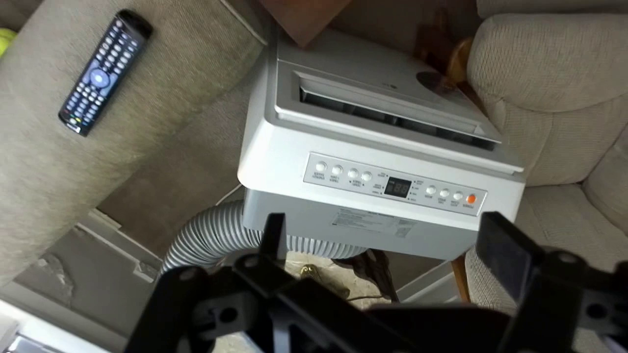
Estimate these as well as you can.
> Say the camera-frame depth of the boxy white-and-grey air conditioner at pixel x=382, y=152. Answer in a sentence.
Looking through the camera, the boxy white-and-grey air conditioner at pixel x=382, y=152 is about 53.8 cm away.
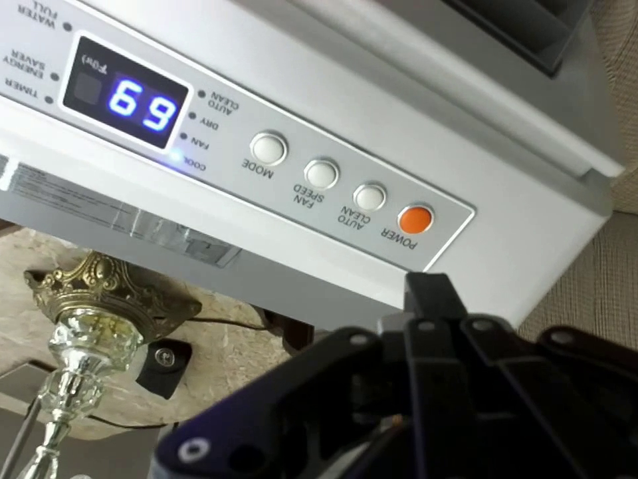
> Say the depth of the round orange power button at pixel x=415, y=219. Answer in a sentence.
Looking through the camera, the round orange power button at pixel x=415, y=219 is about 23.0 cm away.
